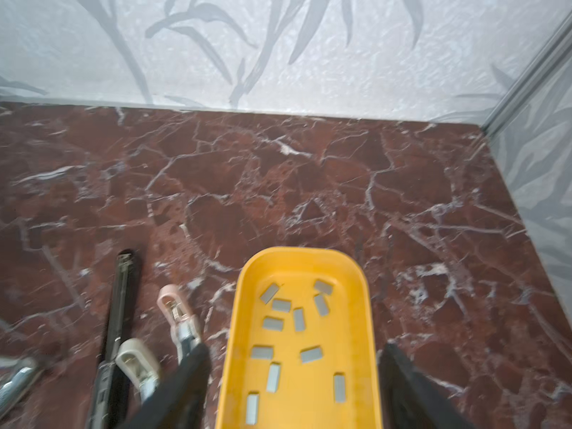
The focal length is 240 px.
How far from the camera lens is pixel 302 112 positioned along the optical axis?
21.97 inches

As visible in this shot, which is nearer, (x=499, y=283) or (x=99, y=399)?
(x=99, y=399)

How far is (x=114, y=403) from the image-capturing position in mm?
289

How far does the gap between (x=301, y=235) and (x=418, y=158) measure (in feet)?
0.972

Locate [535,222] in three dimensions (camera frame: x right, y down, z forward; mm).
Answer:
(478, 13, 448)

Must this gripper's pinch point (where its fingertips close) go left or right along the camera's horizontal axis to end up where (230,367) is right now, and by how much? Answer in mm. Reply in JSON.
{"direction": "left", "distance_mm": 63}

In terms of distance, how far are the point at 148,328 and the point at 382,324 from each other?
0.332 meters

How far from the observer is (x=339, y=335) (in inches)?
13.05

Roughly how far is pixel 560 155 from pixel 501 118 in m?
0.144

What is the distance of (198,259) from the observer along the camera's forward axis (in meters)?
0.392

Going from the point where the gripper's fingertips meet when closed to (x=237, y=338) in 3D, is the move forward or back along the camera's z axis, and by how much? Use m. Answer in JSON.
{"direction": "forward", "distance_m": 0.196}

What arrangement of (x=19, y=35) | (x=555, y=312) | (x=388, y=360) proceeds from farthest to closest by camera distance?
(x=19, y=35)
(x=555, y=312)
(x=388, y=360)

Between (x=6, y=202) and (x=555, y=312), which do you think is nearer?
(x=555, y=312)

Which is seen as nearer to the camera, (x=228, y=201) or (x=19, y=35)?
(x=228, y=201)

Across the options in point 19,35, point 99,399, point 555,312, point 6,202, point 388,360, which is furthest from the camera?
point 19,35

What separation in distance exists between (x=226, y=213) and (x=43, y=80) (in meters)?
0.549

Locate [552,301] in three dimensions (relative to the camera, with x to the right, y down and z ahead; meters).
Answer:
(0.407, 0.124, 0.356)

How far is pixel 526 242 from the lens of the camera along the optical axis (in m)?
0.401

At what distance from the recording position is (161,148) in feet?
1.659

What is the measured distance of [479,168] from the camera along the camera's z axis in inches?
18.85

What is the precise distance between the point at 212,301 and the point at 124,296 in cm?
11.8

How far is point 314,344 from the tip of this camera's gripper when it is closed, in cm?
26.2

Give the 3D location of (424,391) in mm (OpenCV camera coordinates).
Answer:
(38, 46, 65)

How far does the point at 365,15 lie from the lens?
42.0 cm

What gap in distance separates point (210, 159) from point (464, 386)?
52.9cm

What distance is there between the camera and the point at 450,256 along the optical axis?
15.39 inches

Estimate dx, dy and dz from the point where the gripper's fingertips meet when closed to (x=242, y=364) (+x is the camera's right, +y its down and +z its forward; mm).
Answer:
(-57, 127, 214)
